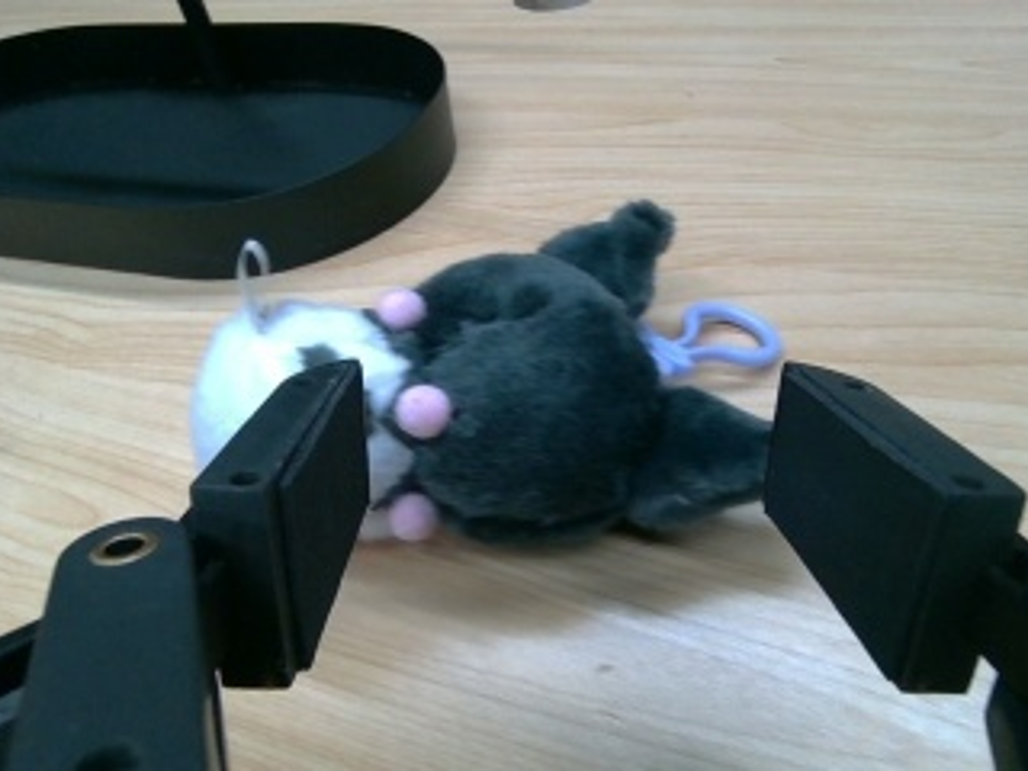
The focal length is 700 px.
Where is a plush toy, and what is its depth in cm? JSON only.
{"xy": [541, 444], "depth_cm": 13.7}
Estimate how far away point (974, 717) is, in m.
0.126
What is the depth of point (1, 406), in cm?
21.6
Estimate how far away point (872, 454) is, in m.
0.078
